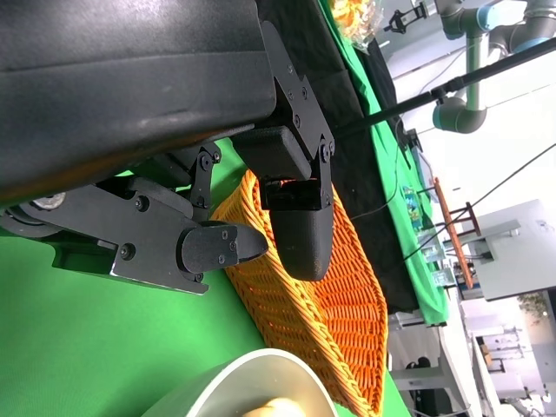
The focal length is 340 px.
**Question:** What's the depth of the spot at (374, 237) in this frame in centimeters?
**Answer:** 97.9 centimetres

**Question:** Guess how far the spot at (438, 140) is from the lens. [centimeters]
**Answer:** 188.7 centimetres

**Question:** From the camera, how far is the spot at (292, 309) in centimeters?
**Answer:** 29.9 centimetres

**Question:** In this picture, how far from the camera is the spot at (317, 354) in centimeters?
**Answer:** 31.8 centimetres

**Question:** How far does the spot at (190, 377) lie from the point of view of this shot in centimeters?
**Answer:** 26.8 centimetres

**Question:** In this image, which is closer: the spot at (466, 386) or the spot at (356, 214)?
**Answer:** the spot at (356, 214)

